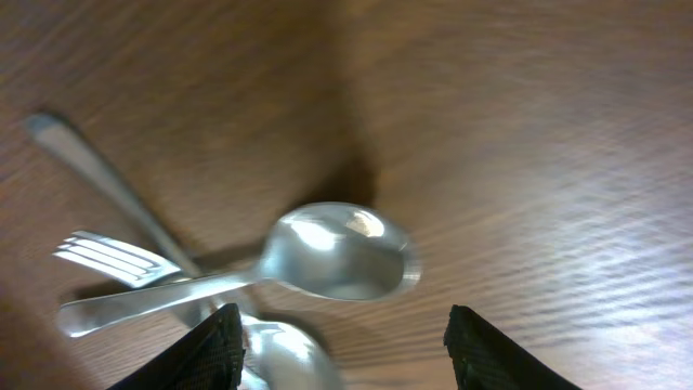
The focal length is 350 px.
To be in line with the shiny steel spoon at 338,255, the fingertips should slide 0.2 cm left.
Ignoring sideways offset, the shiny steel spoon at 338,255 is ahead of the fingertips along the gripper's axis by 4.0 cm.
